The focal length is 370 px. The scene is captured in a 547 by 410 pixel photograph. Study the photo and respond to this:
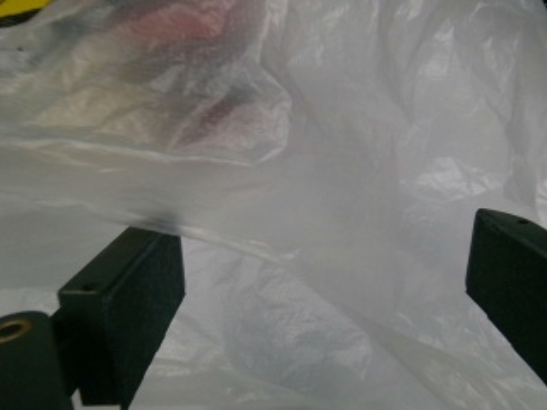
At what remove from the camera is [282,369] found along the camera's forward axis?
0.144m

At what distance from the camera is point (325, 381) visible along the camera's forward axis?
143 millimetres

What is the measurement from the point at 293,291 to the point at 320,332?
0.021 meters

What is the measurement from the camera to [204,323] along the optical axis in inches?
5.99

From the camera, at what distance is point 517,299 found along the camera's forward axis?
8.0cm

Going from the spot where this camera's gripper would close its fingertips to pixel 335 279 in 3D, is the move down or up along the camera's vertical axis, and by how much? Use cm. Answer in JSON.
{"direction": "down", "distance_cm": 2.7}

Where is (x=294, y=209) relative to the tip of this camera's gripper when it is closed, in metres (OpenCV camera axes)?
(-0.004, -0.004, 0.068)

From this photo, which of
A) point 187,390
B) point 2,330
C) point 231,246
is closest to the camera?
point 2,330

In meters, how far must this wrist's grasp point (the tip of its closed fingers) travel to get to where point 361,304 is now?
0.066

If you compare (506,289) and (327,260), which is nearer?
(506,289)

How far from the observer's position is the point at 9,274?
0.160m

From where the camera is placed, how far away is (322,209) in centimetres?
18.1

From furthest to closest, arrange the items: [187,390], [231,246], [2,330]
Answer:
[231,246], [187,390], [2,330]

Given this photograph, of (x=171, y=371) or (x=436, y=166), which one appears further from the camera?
(x=436, y=166)

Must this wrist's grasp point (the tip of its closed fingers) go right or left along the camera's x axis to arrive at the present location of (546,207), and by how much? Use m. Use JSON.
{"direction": "right", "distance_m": 0.129}

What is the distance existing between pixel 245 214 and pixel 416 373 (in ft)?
0.328

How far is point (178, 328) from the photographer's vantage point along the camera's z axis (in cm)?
15.0

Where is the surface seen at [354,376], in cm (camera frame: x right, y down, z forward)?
(3.2, 6.8, 14.4)

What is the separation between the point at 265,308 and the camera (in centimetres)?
15.7

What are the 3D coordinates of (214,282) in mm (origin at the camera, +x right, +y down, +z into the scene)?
(-25, 33, 161)

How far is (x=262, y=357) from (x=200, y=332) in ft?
0.087

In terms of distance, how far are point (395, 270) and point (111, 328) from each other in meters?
0.133

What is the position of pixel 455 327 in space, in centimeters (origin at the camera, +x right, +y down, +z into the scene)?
(7.9, 5.3, 15.6)

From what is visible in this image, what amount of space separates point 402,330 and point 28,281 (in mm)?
158

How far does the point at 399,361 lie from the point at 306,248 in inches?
2.39

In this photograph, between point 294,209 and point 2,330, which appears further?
point 294,209

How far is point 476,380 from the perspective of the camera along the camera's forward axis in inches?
5.72
